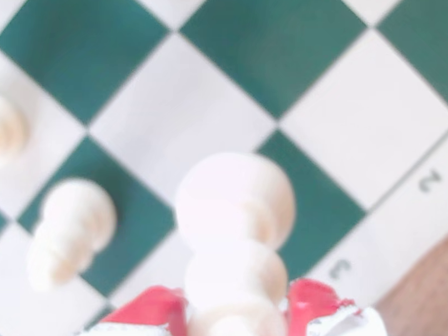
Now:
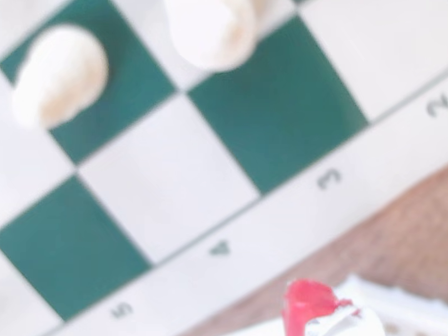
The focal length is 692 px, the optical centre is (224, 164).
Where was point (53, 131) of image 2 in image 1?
[81, 272]
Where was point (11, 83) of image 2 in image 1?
[31, 237]
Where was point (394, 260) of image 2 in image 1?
[418, 327]
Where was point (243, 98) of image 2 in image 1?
hidden
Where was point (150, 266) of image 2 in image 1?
out of view
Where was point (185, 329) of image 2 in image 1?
out of view
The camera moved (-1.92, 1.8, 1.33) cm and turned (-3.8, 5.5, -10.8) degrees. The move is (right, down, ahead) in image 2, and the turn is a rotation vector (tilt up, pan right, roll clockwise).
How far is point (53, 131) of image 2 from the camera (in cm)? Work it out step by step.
Match in image 1: (81, 272)
Lens distortion: too large to triangulate
Depth ≈ 18.6 cm
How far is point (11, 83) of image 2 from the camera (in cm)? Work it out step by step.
Match in image 1: (31, 237)
Lens distortion: too large to triangulate
Depth ≈ 18.1 cm
